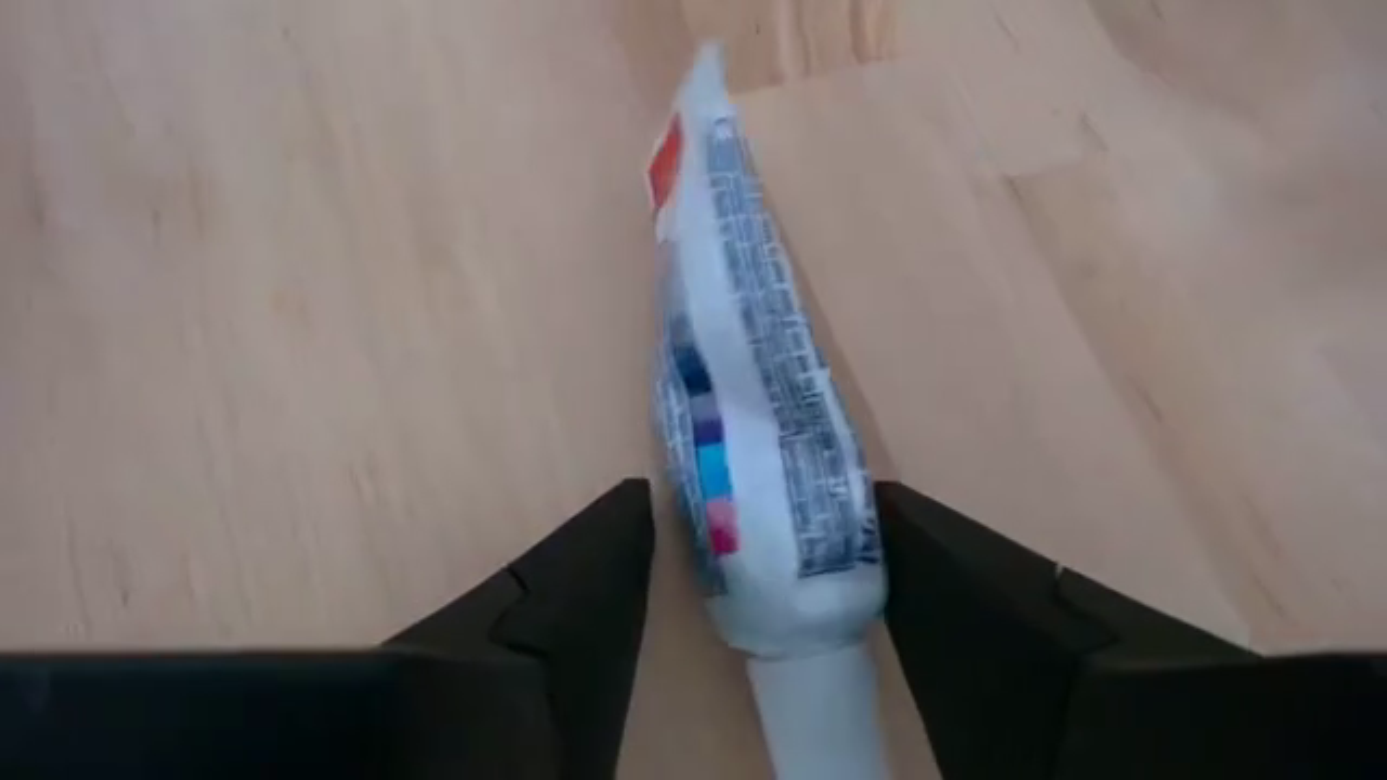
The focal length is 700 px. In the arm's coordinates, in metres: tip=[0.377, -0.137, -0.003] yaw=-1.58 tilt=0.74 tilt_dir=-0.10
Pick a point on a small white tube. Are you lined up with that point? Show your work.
Small white tube: at (748, 369)
Spot straight below the gripper: (764, 519)
Gap right in the image ≈ -0.006 m
Gap up in the image ≈ 0.013 m
Image right, in the arm's axes = (cos(yaw), sin(yaw)) = (cos(-1.58), sin(-1.58)) = (-0.009, -1.000)
Image up, in the arm's axes = (-sin(yaw), cos(yaw)) = (1.000, -0.009)
Move = gap right × image right + gap up × image up = -0.006 × (-0.009, -1.000) + 0.013 × (1.000, -0.009) = (0.013, 0.006) m
Goal = tip + move = (0.377, -0.137) + (0.013, 0.006) = (0.390, -0.131) m
Distance to move = √(0.013² + 0.006²) = 0.014 m
Lined up (within 0.02 m)? 0.014 < 0.02, so yes
